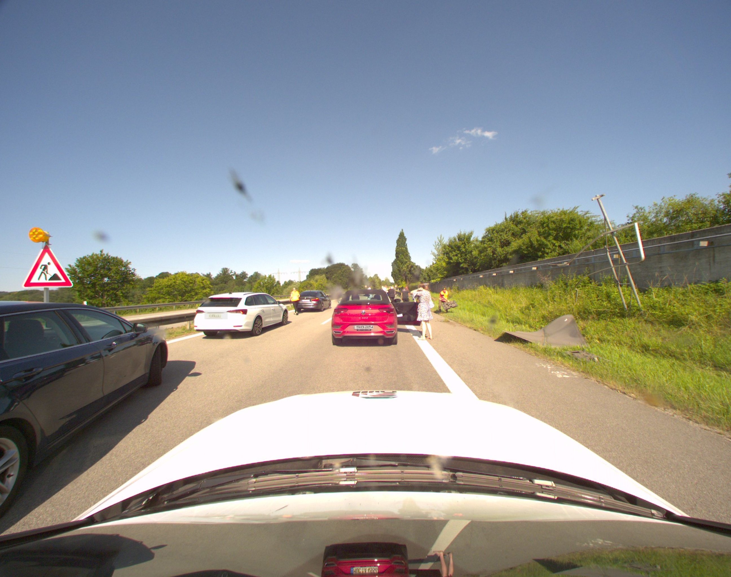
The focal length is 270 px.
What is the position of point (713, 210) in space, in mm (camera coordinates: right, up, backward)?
(10287, 2255, -8217)

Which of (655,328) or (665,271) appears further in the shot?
(665,271)

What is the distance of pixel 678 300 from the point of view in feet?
22.7

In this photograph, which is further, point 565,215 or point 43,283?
point 565,215

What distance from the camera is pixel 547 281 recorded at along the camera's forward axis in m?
12.5

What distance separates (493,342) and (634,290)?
17.7ft

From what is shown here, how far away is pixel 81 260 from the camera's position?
29.6 metres

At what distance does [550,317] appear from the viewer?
10335 millimetres

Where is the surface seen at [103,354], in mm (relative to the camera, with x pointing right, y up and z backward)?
(-2918, -733, -2987)

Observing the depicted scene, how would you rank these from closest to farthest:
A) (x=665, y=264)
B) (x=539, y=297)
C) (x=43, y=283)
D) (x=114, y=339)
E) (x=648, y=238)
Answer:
(x=114, y=339) → (x=43, y=283) → (x=665, y=264) → (x=648, y=238) → (x=539, y=297)

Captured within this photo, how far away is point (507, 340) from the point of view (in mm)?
7698

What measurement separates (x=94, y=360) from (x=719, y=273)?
12367 millimetres

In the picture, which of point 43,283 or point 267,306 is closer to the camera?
point 43,283

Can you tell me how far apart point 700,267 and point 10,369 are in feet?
41.5

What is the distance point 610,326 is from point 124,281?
1682 inches

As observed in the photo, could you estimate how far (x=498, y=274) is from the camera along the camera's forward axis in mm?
19355

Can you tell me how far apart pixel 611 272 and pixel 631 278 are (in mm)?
574

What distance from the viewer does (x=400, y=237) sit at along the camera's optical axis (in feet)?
214

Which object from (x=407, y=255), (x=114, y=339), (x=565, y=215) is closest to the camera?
(x=114, y=339)

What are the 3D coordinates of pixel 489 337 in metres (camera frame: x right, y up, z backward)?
(3.57, -1.52, -8.23)

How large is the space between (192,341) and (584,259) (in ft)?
48.8

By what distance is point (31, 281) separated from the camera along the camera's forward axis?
667cm

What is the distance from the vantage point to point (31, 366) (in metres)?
2.13
